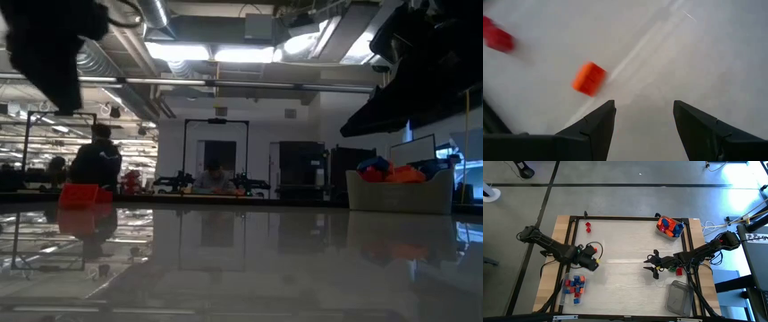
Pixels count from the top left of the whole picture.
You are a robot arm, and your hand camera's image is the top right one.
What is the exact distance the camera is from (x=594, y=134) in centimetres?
6.6

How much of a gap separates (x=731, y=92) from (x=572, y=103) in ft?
0.848

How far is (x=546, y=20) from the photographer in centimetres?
26.8

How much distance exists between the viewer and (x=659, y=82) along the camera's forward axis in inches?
9.31

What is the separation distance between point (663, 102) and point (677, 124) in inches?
5.48

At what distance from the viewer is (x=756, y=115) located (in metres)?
0.218

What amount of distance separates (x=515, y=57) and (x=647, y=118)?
0.862 ft

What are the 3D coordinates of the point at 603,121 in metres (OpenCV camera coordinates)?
(-0.013, 0.021, 0.076)

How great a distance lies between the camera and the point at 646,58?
0.243m

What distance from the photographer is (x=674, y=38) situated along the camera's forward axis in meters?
0.244

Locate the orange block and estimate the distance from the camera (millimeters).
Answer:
[589,78], 218 millimeters

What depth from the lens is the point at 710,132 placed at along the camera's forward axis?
62 millimetres

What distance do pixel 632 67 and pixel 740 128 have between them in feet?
0.625

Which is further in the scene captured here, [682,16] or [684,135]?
[682,16]

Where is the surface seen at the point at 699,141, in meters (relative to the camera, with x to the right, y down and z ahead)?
(0.036, 0.029, 0.070)

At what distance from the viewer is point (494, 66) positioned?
26.5 centimetres

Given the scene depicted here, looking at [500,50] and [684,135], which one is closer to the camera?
[684,135]
